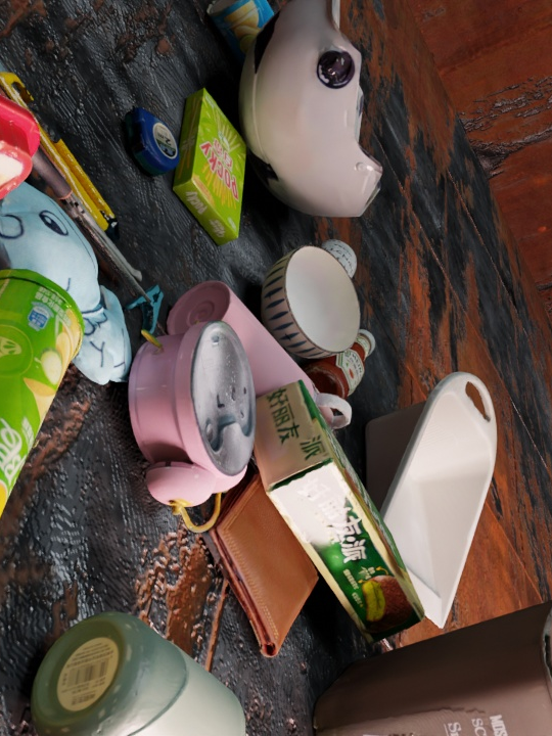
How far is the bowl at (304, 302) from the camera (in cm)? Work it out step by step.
Opposite edges: (310, 246), (310, 359)
Real size across the view ≈ 11.8 cm
Size in the image = 359 − 246 = 113 px
Focal length ≈ 940 px
Distance from the camera = focal length × real size / size in the image = 940 × 11.8 / 113 = 98.2 cm
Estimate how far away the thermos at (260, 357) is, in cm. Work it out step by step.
Opposite edges: (179, 298), (351, 416)
Real size across the view ≈ 18.6 cm
Size in the image = √((351 − 179)² + (416 − 298)²) = 209 px
Distance from the camera = focal length × real size / size in the image = 940 × 18.6 / 209 = 83.7 cm
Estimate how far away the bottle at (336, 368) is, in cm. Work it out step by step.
Opposite edges: (310, 379), (374, 338)
Real size across the view ≈ 8.6 cm
Size in the image = √((374 − 310)² + (379 − 338)²) = 76 px
Distance from the camera = focal length × real size / size in the image = 940 × 8.6 / 76 = 106.4 cm
